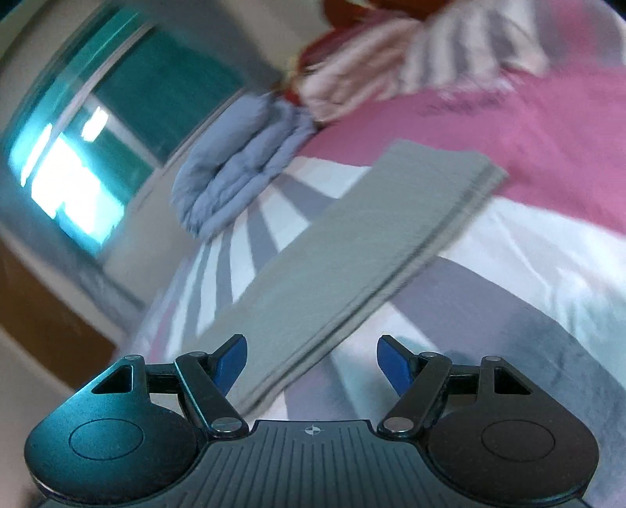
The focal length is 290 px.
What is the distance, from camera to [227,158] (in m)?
0.82

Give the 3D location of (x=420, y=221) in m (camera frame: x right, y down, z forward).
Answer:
(0.087, -0.043, 0.225)

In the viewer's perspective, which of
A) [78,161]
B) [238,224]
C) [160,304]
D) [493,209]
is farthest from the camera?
[78,161]

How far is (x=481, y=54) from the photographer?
31.4cm

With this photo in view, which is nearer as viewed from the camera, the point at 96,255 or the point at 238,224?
the point at 238,224

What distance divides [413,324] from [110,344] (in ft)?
7.31

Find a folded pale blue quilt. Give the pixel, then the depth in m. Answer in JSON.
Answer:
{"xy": [234, 172], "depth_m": 0.832}

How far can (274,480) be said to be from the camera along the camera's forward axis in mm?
41

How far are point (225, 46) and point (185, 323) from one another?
1611 millimetres

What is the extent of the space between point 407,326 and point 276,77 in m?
1.75

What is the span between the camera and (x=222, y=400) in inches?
2.62

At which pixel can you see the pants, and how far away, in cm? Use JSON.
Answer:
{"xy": [352, 250], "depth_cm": 26.8}

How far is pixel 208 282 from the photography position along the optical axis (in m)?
0.61

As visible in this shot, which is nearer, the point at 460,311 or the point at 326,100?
the point at 460,311

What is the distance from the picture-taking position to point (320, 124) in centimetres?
82.1

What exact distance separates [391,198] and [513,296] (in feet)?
0.57

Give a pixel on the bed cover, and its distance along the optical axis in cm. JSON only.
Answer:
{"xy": [547, 137], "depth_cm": 17.0}

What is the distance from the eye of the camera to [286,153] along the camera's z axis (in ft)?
2.72

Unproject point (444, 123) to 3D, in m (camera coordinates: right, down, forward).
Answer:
(0.167, -0.192, 0.310)

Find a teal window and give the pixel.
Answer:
(98, 156)

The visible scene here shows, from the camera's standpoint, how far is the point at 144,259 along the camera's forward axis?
1.65 metres
